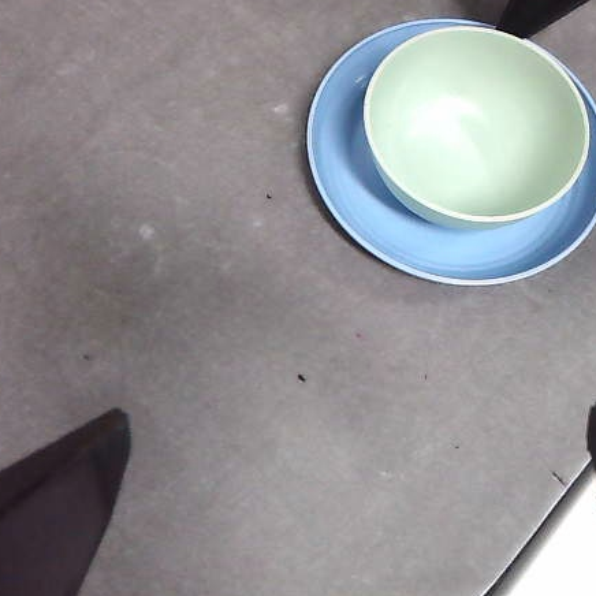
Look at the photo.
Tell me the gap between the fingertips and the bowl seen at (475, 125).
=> The bowl seen at (475, 125) is 33.9 centimeters away.
